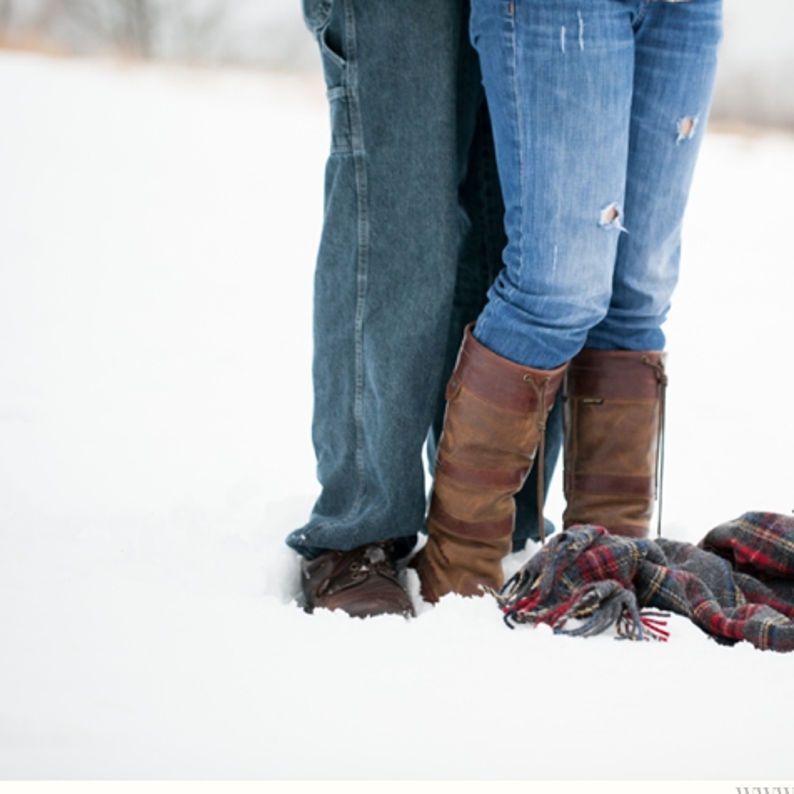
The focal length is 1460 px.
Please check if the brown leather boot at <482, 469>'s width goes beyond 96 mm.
yes

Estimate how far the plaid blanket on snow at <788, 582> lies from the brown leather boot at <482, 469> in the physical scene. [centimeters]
~52.2 cm

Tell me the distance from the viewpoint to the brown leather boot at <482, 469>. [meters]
Looks like 2.287 m.

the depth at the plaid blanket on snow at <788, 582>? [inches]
Somewhere near 91.8 in.

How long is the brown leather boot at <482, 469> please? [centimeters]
around 38.6 cm

